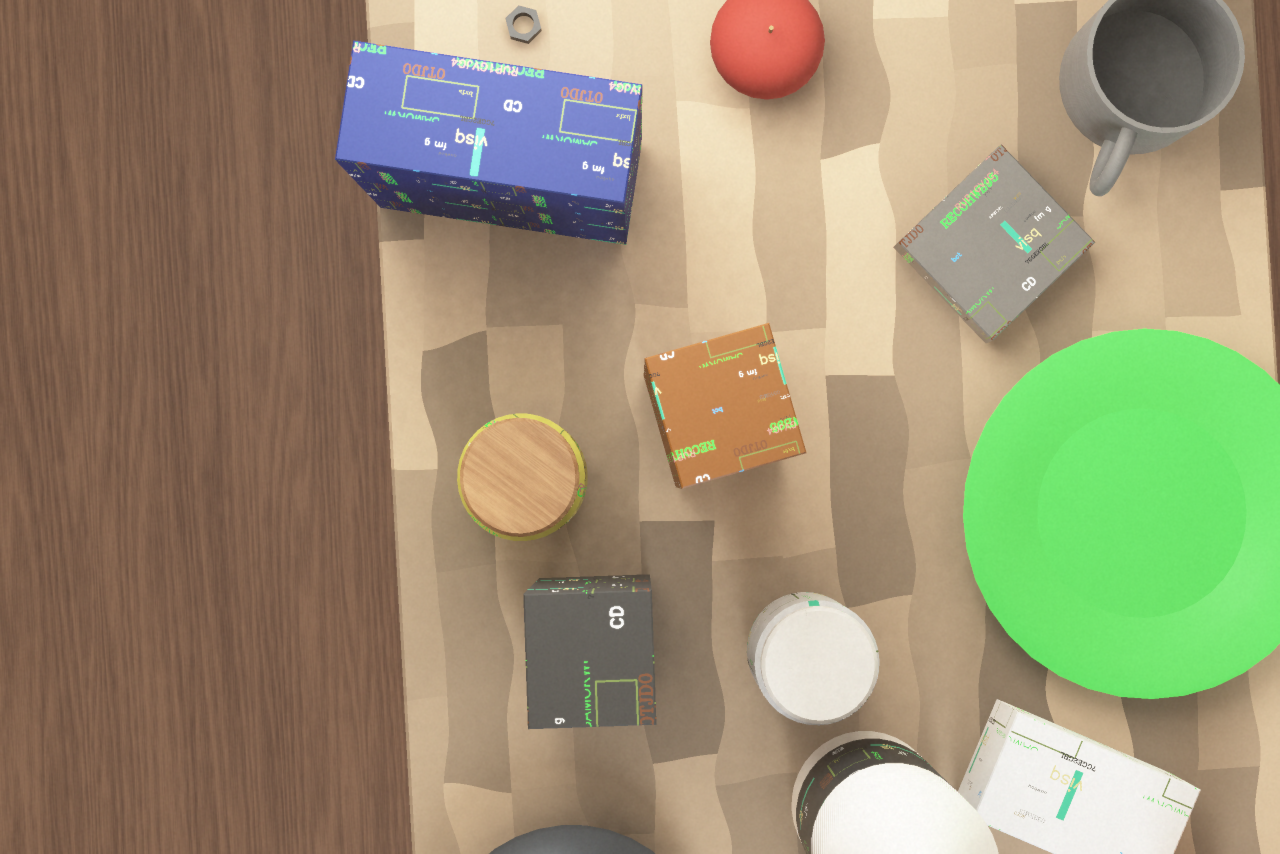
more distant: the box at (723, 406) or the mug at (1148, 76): the mug
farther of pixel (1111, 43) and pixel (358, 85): pixel (1111, 43)
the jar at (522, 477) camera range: 1.27 metres
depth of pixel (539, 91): 1.17 metres
